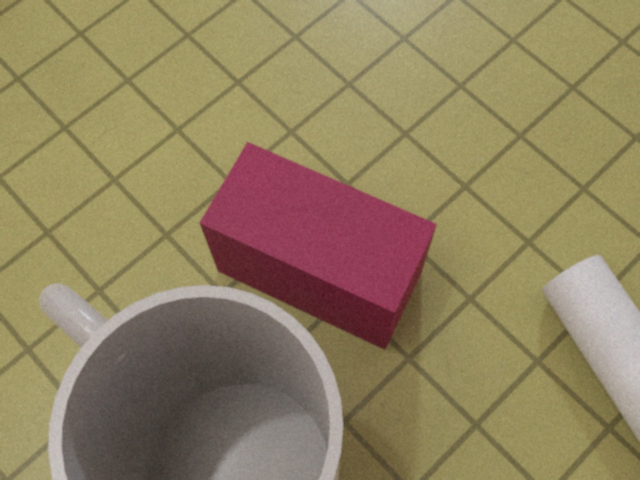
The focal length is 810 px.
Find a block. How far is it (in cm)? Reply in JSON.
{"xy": [316, 243], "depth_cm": 26.8}
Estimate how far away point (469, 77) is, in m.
0.349
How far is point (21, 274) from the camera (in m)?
0.317
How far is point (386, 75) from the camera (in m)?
0.350
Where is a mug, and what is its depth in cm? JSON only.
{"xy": [192, 391], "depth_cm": 28.3}
